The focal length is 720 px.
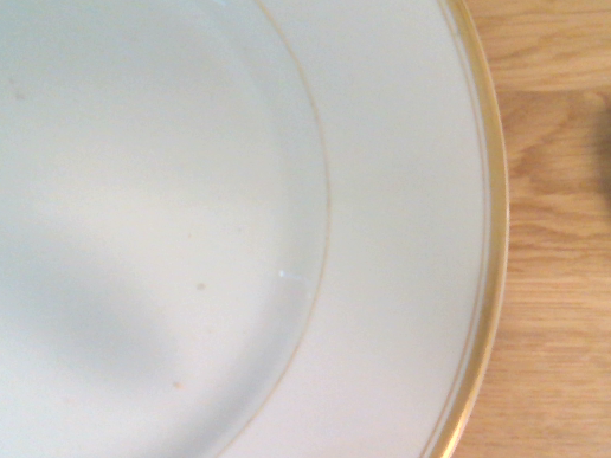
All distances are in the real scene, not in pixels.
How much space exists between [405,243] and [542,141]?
1.75 inches

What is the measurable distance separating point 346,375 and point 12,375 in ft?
0.289

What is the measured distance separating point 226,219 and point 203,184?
1.1 centimetres

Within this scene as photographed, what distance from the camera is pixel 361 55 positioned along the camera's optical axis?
17.3cm

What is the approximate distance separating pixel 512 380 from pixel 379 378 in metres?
0.035

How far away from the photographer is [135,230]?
0.191 m

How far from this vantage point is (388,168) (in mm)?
173

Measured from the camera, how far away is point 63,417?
7.46 inches

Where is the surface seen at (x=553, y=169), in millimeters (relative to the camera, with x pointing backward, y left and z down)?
(-179, -62, -15)

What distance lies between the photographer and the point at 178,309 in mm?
190

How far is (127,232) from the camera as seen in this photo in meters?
0.191

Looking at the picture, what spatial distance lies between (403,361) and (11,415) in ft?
0.337

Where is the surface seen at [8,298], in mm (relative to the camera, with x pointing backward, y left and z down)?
(-191, 78, 18)

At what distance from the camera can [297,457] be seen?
0.171m

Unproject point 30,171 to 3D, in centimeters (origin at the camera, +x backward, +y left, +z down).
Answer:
(-19.2, 7.3, -1.5)

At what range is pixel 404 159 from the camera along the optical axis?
0.562 feet

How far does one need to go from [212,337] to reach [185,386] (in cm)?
1.4

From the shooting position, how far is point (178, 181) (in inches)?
7.53
